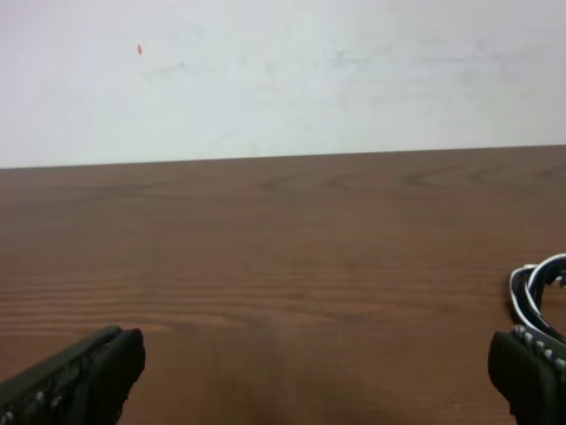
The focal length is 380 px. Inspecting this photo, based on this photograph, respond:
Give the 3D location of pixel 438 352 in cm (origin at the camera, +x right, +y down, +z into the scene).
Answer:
(11.9, 10.7, 28.2)

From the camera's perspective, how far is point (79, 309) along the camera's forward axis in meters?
0.355

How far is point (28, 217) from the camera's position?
1.653 feet

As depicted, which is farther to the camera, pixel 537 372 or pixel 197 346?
pixel 197 346

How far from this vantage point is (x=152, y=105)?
588 mm

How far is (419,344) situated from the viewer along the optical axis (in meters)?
0.291

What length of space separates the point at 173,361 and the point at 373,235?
0.235 metres

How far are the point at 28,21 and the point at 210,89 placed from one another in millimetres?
243

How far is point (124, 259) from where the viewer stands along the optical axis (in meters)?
0.416

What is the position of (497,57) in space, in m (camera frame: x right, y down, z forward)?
(0.315, -0.229, 0.533)

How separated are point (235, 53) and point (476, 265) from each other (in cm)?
42.0

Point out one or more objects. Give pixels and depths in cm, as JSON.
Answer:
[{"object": "white wall", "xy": [317, 71], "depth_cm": 55.4}]

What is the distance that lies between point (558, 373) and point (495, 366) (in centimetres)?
2.5

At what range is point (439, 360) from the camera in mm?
276

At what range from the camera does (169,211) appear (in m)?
0.492

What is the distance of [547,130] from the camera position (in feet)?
1.923

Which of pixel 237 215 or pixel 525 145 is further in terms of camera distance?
pixel 525 145

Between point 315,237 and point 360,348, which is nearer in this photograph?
point 360,348
